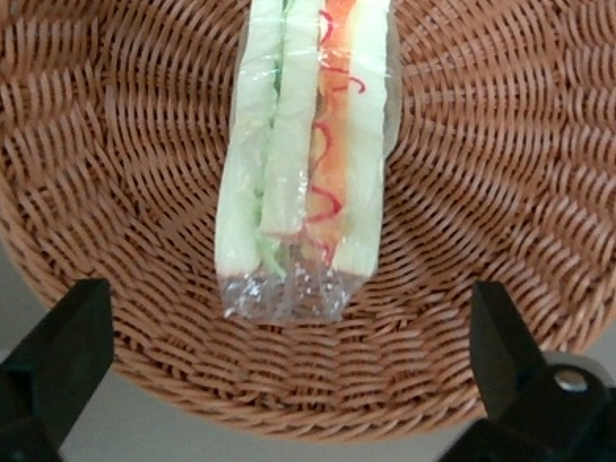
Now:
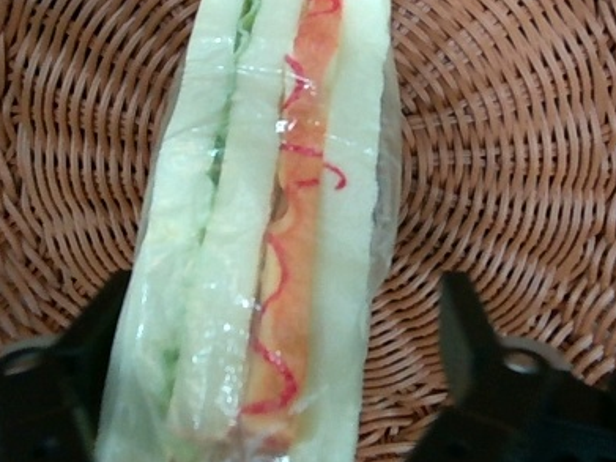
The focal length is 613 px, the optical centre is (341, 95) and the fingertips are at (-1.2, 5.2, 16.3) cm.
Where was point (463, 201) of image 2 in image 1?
[450, 130]
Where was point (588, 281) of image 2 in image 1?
[549, 194]
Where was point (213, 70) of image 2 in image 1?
[270, 21]
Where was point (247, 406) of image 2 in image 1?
[310, 217]
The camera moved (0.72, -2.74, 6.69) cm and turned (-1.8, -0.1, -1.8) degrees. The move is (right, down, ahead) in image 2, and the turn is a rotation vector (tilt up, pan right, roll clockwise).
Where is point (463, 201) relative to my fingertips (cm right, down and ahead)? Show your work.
Same point in image 1: (450, 130)
Lens distortion: small
Without the rotation = (450, 130) rotated by (1.8, 0.1, 1.8) degrees = (450, 114)
Disparity in y = 114 - 201 = -87 px
Pixels from centre = 114 - 95 = 19 px
Depth = (focal length × move down - pixels from centre × move ahead) / disparity = (613 × (-2.74) - 19 × 6.69) / (-87) = (-1679.62 - 127.11) / (-87) = -1806.73 / (-87) = 20.8 cm
Right of the camera = (x - centre x) × depth / focal length = (463 - 341) × 20.8 / 613 = 4.1 cm
Down from the camera = (y - centre y) × depth / focal length = (201 - 95) × 20.8 / 613 = 3.6 cm
Offset = (right, down, depth) - fingertips = (4.1, 3.6, 20.8) - (-1.2, 5.2, 16.3) = (5.3, -1.6, 4.5) cm
Between the fingers? no
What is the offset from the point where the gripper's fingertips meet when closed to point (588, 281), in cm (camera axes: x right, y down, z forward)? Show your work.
Same point in image 1: (549, 194)
Lens distortion: small
Without the rotation = (549, 194) rotated by (1.8, 0.1, 1.8) degrees = (546, 181)
Disparity in y = 181 - 281 = -100 px
Pixels from centre = 181 - 95 = 86 px
Depth = (focal length × move down - pixels from centre × move ahead) / disparity = (613 × (-2.74) - 86 × 6.69) / (-100) = (-1679.62 - 575.34) / (-100) = -2254.96 / (-100) = 22.5 cm
Right of the camera = (x - centre x) × depth / focal length = (588 - 341) × 22.5 / 613 = 9.1 cm
Down from the camera = (y - centre y) × depth / focal length = (281 - 95) × 22.5 / 613 = 6.8 cm
Offset = (right, down, depth) - fingertips = (9.1, 6.8, 22.5) - (-1.2, 5.2, 16.3) = (10.3, 1.6, 6.2) cm
Between the fingers? no
